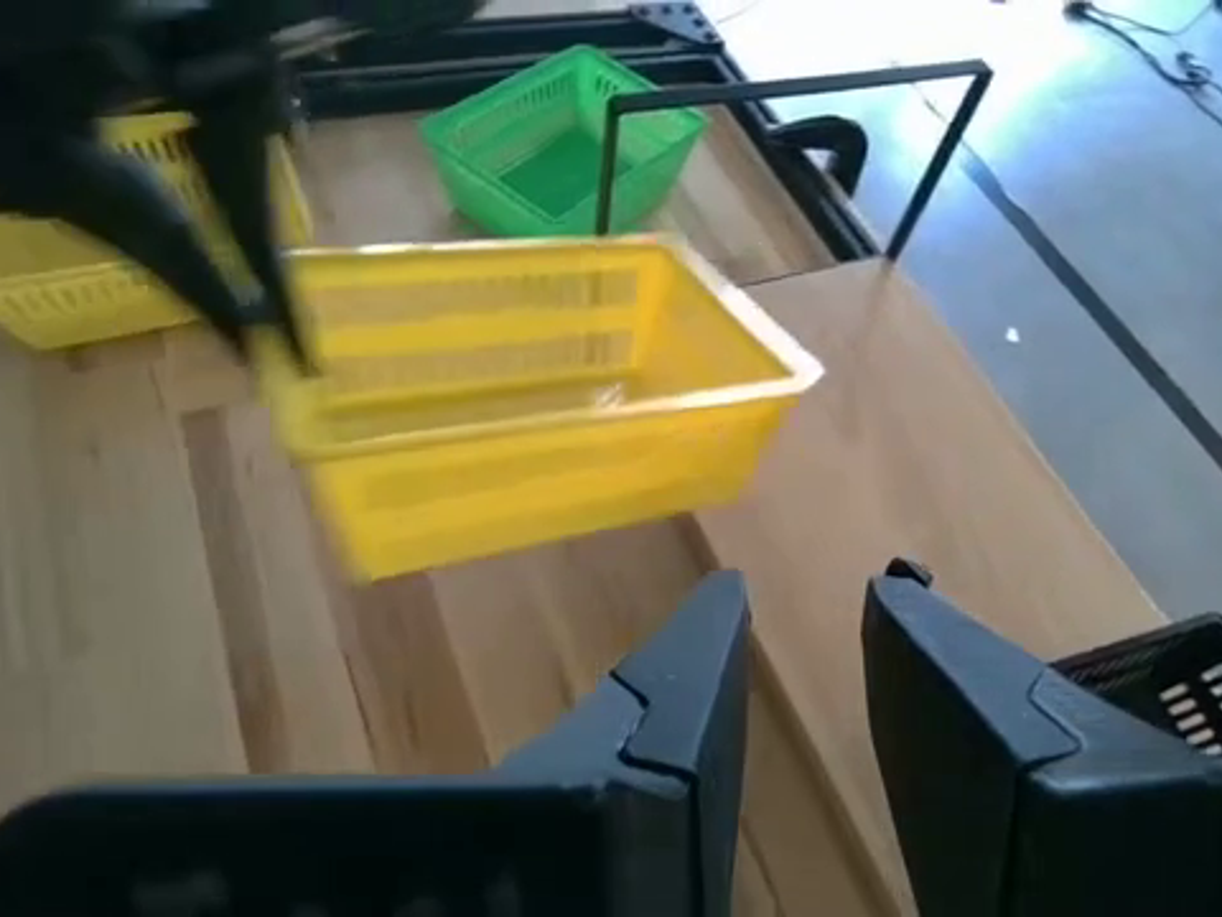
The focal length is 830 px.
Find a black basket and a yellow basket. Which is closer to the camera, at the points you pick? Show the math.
Black basket: pixel (1179, 676), depth ≈ 36.4 cm
Yellow basket: pixel (505, 434), depth ≈ 24.5 cm
Depths: 24.5 < 36.4
Closer to the camera: yellow basket
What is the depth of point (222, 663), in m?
0.35
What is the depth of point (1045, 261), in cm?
210.5
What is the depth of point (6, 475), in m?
0.38
